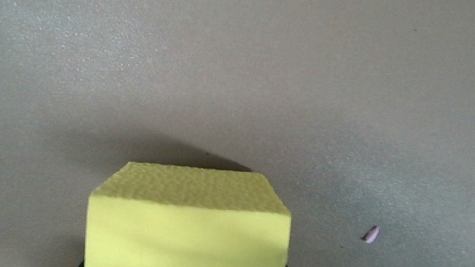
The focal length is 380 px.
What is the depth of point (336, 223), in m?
0.179
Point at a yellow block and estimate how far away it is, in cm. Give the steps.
Pixel: (188, 242)
Endpoints: (86, 254), (284, 265)
Span in the image = sqrt((284 - 86)**2 + (265 - 254)**2) = 198 px
Real span ~ 5.9 cm
Depth = focal length * real span / span in the image = 380 * 5.9 / 198 = 11.3 cm
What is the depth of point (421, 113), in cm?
17.9
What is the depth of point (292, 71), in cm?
17.3
